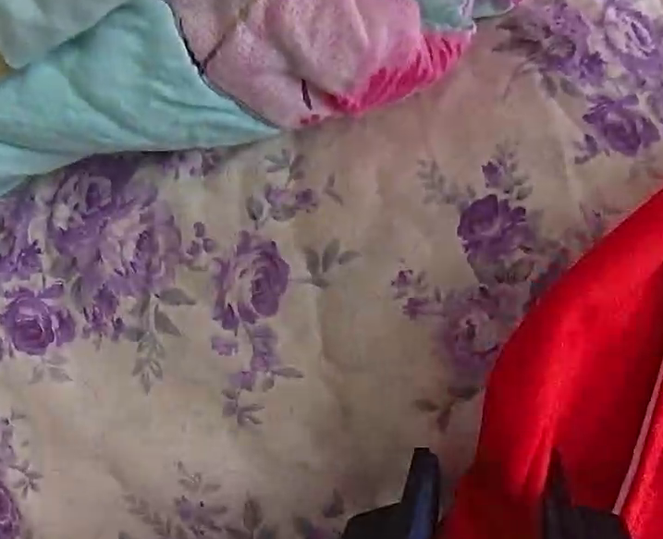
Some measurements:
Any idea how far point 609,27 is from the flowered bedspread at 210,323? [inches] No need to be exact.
5 inches
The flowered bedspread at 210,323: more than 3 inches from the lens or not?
yep
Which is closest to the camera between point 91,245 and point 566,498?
point 566,498
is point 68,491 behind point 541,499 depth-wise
yep
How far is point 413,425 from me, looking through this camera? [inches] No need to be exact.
5 inches
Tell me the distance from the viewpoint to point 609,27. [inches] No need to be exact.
6 inches
